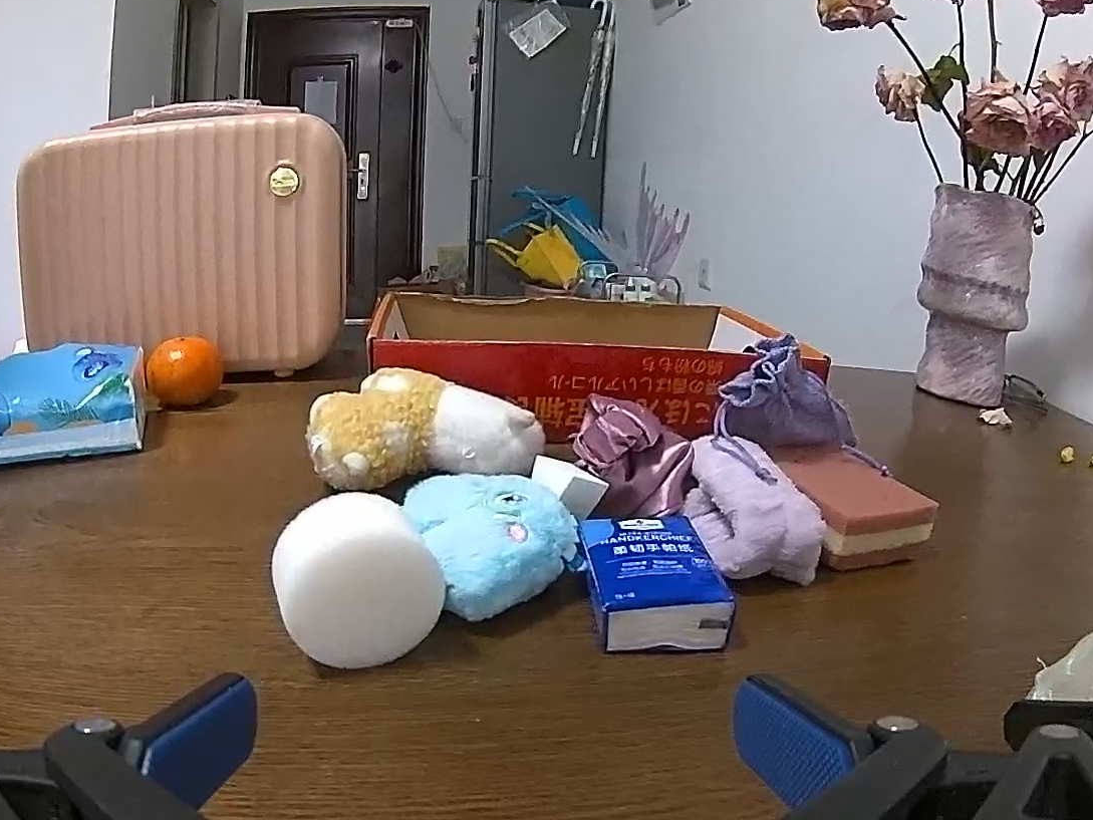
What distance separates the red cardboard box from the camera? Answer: 486 mm
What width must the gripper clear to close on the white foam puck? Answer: 57 mm
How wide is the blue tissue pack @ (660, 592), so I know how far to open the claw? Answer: 55 mm
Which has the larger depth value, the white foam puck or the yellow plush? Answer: the yellow plush
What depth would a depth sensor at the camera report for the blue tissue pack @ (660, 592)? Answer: 286 mm
